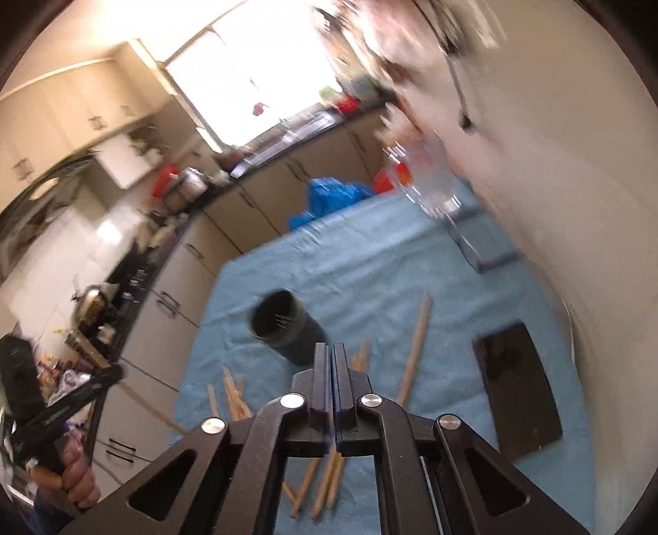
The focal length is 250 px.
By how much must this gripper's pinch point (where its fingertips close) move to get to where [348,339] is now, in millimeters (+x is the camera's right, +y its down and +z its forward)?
(34, 45, 242)

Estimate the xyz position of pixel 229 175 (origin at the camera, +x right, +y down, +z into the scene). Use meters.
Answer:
(-0.695, -0.798, 1.631)

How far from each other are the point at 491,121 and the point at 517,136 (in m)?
0.10

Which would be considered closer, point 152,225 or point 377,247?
point 377,247

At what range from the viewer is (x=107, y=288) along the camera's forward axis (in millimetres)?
1115

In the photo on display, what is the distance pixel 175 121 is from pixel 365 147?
1.56m

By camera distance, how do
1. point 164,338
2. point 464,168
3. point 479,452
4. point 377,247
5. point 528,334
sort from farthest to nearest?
point 164,338
point 464,168
point 377,247
point 528,334
point 479,452

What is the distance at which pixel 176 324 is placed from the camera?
44.19 inches

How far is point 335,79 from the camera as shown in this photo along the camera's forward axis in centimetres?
137.7

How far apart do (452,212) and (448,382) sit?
1.049 feet

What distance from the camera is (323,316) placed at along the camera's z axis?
1.390ft

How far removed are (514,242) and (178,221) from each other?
5.718 ft

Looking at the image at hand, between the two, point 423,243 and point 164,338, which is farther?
point 164,338

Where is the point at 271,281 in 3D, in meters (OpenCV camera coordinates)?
(-0.120, -0.006, 0.566)

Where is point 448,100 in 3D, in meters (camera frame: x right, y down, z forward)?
(0.356, -0.530, 0.518)

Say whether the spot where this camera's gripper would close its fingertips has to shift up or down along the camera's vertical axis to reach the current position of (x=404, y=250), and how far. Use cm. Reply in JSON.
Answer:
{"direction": "up", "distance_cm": 9.7}

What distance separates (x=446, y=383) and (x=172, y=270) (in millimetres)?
1361

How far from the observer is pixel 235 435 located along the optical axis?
0.06m

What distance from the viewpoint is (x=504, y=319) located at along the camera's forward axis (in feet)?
0.87

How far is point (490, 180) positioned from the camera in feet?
1.75

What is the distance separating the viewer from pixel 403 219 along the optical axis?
48.6 cm

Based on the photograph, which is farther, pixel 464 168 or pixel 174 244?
pixel 174 244

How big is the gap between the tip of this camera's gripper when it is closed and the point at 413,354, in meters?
0.21

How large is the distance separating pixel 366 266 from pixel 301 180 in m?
1.16

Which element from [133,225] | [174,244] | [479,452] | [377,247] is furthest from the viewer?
[133,225]

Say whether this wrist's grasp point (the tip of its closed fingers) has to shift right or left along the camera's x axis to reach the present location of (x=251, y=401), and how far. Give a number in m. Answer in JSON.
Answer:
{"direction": "left", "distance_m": 0.120}

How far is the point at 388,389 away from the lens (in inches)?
11.44
